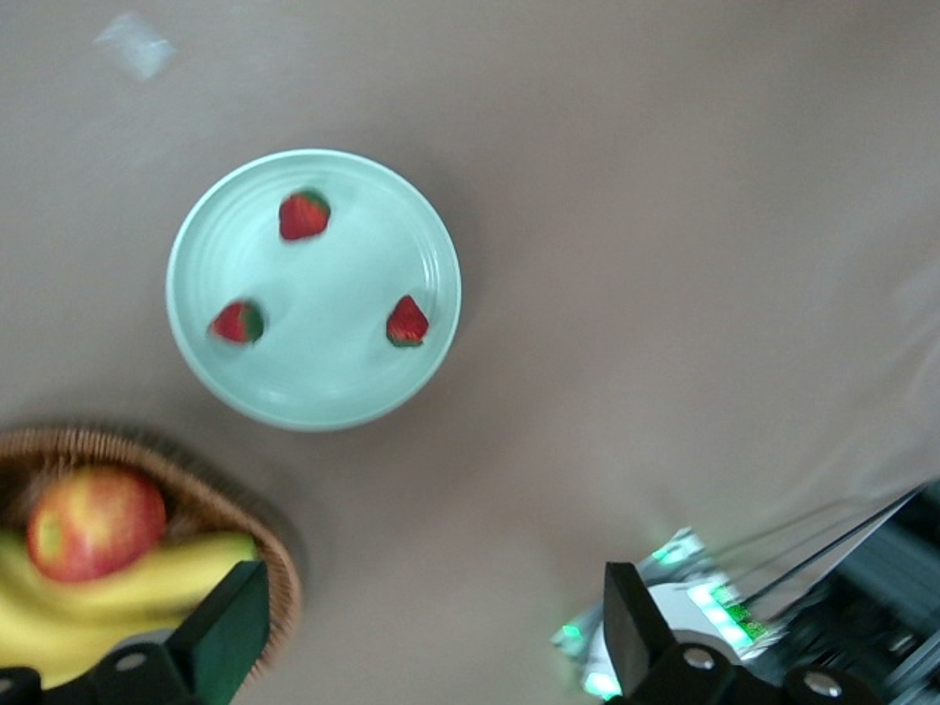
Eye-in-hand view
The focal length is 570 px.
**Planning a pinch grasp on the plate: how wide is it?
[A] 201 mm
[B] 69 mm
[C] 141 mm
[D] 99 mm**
[A]

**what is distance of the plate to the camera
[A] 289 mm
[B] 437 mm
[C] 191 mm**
[B]

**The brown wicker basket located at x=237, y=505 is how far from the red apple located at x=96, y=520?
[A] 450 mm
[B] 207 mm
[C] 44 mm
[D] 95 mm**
[D]

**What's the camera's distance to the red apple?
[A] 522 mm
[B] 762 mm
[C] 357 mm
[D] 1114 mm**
[C]

